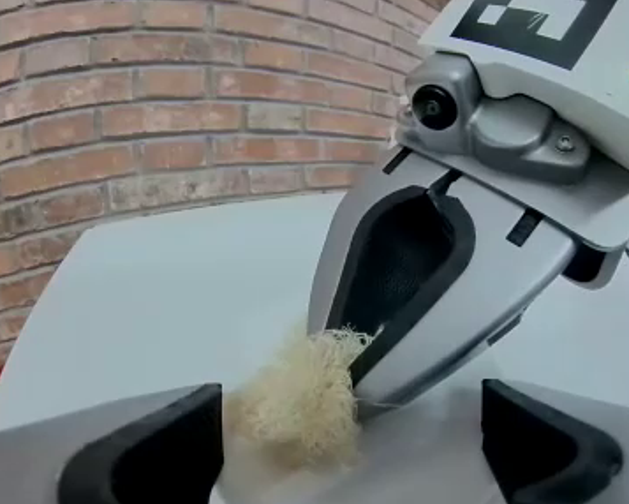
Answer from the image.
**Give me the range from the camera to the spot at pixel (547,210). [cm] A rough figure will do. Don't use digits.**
Eight centimetres.

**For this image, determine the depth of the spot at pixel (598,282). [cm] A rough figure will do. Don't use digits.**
Eight centimetres.

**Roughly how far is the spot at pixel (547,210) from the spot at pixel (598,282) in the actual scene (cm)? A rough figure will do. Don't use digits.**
Five centimetres.

